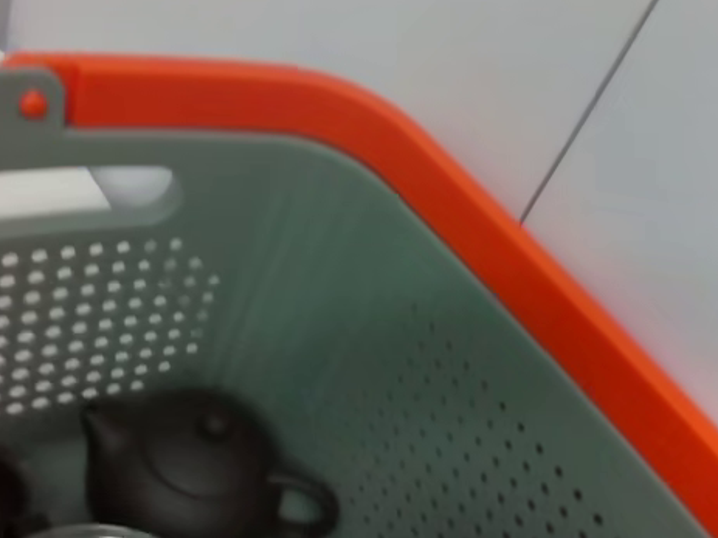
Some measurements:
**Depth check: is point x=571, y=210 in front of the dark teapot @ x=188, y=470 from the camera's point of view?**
Yes

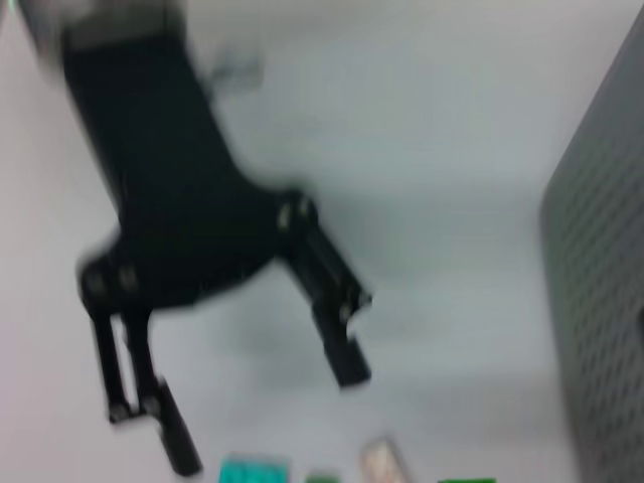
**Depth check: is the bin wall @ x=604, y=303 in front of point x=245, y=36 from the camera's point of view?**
Yes

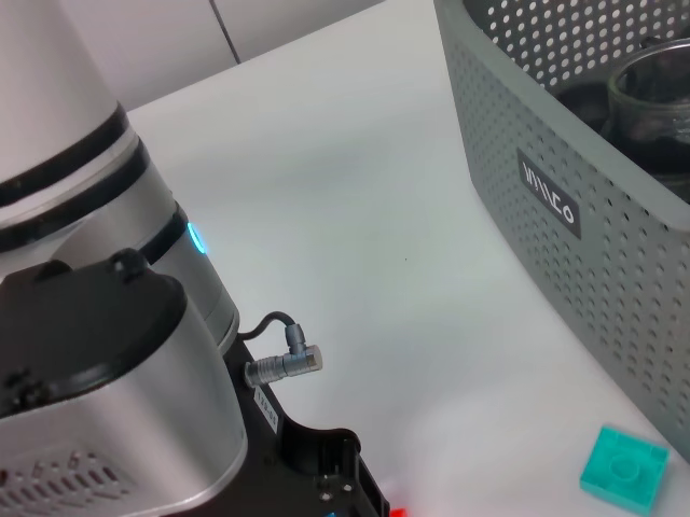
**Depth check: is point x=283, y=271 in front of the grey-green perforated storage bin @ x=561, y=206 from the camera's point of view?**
No

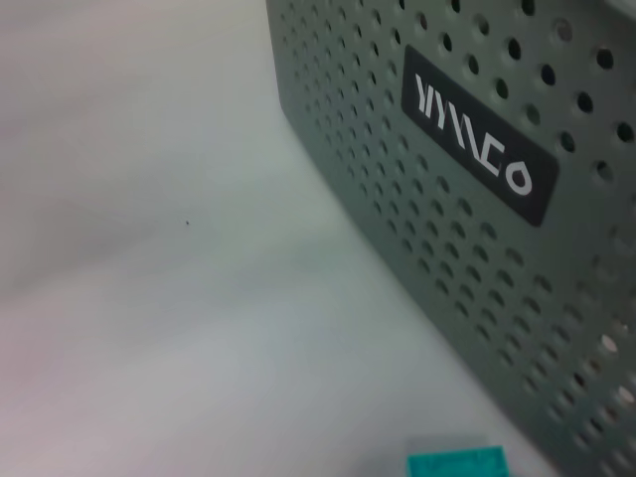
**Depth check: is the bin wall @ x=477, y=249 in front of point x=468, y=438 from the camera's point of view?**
Yes

